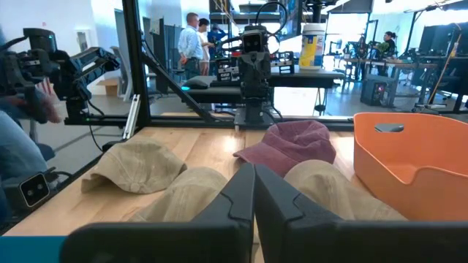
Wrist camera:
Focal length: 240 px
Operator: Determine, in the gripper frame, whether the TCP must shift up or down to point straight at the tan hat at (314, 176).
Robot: Down
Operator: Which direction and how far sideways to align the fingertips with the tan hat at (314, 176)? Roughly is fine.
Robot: Right 12 centimeters
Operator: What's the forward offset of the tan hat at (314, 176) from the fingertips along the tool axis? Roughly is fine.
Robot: 23 centimeters
